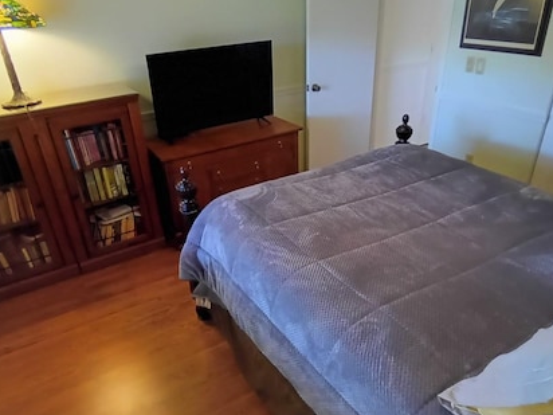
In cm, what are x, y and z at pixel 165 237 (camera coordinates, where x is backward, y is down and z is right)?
(-300, 21, -78)

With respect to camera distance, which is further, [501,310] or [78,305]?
[78,305]

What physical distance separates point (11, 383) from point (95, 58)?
1.92 m

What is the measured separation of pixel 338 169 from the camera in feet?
7.45

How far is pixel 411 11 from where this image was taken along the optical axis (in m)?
3.90

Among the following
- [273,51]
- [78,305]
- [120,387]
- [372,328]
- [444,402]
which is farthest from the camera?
[273,51]

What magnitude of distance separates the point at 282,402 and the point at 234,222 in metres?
0.75

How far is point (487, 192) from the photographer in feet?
6.48

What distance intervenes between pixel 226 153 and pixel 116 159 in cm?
70

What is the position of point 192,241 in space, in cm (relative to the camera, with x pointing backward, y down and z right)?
(-205, 16, -40)

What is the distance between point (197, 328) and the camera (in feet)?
7.45

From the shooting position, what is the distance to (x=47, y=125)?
2.36 meters

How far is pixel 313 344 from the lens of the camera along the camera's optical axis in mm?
1302

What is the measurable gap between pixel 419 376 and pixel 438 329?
0.59ft

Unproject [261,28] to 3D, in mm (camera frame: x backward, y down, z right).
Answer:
(-3280, -1327, -117)

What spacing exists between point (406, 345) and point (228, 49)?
7.69ft

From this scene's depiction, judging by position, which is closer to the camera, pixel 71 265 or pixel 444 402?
pixel 444 402

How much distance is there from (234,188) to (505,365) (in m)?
2.30

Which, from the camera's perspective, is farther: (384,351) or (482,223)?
(482,223)

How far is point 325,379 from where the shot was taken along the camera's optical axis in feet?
4.17

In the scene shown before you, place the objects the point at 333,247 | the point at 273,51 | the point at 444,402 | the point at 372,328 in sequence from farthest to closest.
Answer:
the point at 273,51, the point at 333,247, the point at 372,328, the point at 444,402

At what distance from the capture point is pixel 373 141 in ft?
13.7

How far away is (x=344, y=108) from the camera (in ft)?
12.1
